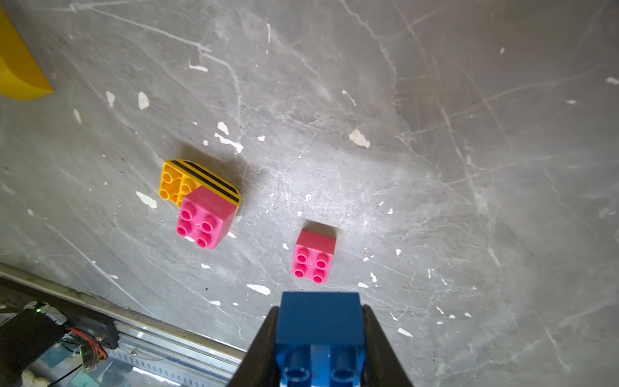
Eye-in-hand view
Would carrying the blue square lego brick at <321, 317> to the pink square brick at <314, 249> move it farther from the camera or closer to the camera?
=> Farther
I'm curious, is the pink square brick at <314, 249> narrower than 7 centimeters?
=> Yep
